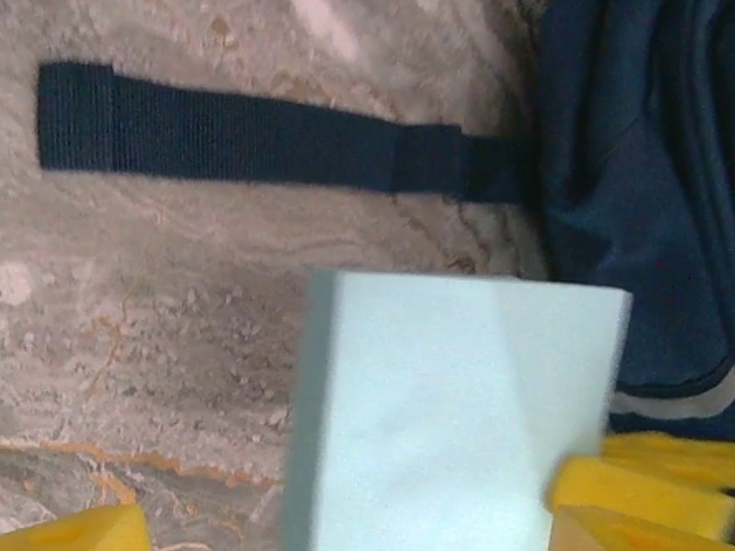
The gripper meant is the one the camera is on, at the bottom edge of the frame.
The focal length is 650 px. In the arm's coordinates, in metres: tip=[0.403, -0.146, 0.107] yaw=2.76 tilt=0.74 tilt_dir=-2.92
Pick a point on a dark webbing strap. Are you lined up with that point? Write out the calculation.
Dark webbing strap: at (251, 141)
Going straight down, the gripper lands at: (134, 419)
Error right in the picture ≈ 0.032 m
Error up in the picture ≈ 0.073 m
Picture right, in the arm's axes = (cos(yaw), sin(yaw)) = (cos(2.76), sin(2.76)) = (-0.928, 0.372)
Picture up, in the arm's axes = (-sin(yaw), cos(yaw)) = (-0.372, -0.928)
Move = error right × picture right + error up × picture up = 0.032 × (-0.928, 0.372) + 0.073 × (-0.372, -0.928) = (-0.057, -0.056) m
Goal = tip + move = (0.403, -0.146) + (-0.057, -0.056) = (0.346, -0.202) m
Distance to move = √((-0.057)² + (-0.056)²) = 0.080 m
Lined up (within 0.02 m)? 0.080 ≥ 0.02, so no
